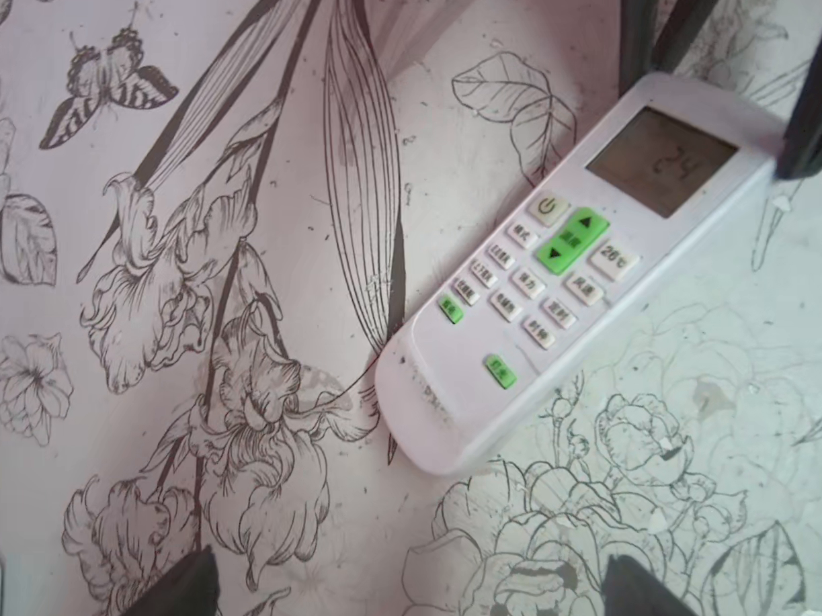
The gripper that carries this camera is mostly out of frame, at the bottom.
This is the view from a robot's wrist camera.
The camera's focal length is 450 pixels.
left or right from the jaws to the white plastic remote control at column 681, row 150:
Right
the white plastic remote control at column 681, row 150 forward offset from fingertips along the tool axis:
8 cm
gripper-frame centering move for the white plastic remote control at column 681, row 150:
9 cm right / 7 cm up
